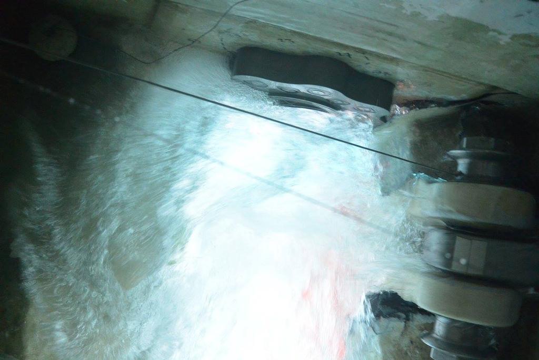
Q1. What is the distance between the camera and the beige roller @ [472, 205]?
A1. 86.8 cm

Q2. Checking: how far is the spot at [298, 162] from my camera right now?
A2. 116.2 cm

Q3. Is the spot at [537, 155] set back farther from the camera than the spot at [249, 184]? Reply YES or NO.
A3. NO

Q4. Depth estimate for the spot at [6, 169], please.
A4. 101.1 cm

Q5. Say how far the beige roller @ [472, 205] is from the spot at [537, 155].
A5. 16.3 cm

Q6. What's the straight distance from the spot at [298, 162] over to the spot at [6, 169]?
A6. 56.5 cm

